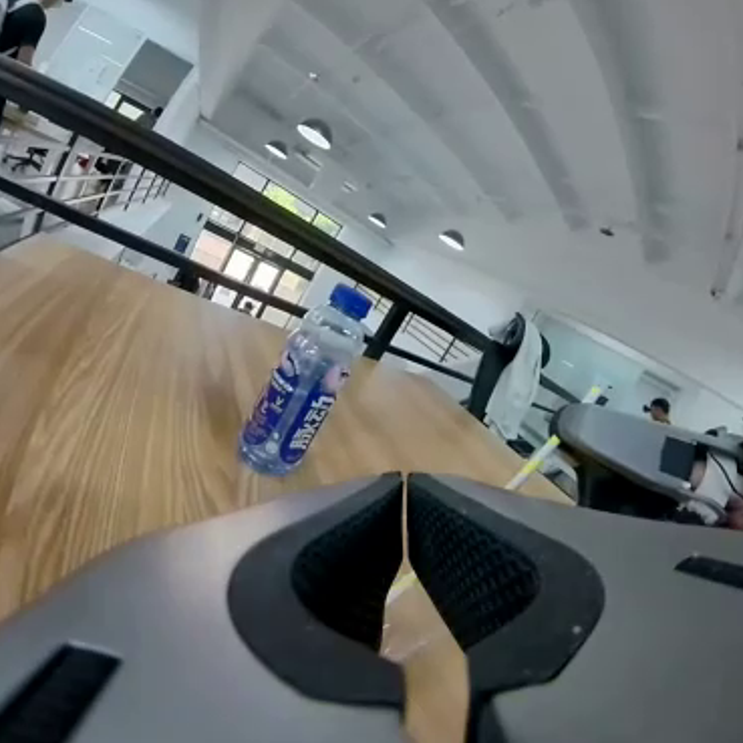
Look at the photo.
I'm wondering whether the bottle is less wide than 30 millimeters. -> No.
